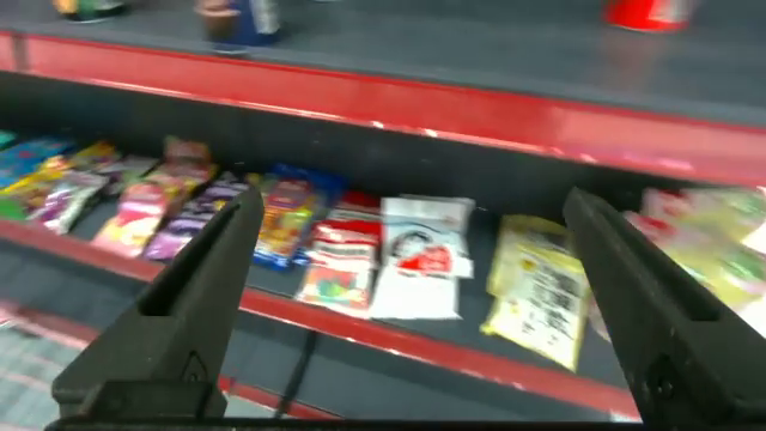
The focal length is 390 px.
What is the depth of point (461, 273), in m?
0.66
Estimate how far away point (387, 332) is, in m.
0.62
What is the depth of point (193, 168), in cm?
89.8
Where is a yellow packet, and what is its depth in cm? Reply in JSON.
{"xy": [539, 313], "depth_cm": 60.8}
